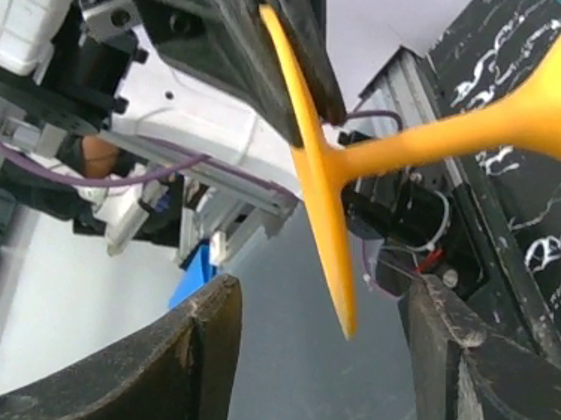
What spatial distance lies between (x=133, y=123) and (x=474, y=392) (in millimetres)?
498

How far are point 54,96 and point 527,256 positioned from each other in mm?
405

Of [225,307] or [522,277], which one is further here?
[522,277]

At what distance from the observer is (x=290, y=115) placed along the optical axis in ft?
0.492

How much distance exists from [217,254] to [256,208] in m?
0.115

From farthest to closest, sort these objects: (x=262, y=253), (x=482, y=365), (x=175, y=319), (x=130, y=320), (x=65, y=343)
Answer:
1. (x=130, y=320)
2. (x=65, y=343)
3. (x=262, y=253)
4. (x=175, y=319)
5. (x=482, y=365)

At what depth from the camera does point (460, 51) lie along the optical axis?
752 millimetres

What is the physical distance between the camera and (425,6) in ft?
2.684

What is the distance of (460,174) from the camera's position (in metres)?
0.658

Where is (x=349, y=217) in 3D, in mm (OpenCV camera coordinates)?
(64, 7, 590)

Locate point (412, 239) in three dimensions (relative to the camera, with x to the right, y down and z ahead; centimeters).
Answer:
(13.0, 2.9, 62.7)

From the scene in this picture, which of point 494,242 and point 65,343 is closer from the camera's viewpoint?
point 494,242

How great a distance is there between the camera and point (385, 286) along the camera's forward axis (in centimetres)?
70.0

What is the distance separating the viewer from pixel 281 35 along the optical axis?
146 millimetres

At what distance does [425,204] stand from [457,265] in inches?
2.62

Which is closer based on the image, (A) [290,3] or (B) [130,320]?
(A) [290,3]

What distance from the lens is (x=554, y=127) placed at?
0.144 metres

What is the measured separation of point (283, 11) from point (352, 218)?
44.8 cm

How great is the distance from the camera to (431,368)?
104 mm

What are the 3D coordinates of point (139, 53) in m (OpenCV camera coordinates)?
(-0.111, -0.127, 0.540)

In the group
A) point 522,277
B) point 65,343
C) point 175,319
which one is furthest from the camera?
point 65,343

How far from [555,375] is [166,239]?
1670 millimetres

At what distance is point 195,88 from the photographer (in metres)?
0.553
